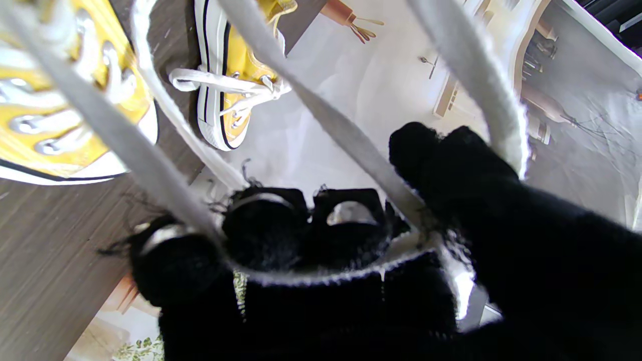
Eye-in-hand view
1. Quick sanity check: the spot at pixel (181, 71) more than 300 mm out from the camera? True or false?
false
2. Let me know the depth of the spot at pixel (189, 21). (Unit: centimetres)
The camera is 20.7 cm from the spot at pixel (189, 21).
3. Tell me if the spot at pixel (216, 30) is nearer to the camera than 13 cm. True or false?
false
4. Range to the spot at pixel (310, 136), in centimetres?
53.5 cm.
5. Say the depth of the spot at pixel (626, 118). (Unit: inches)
I'd estimate 32.6 in.
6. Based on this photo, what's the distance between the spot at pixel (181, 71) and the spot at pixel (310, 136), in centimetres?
Somewhere around 32.7 cm.
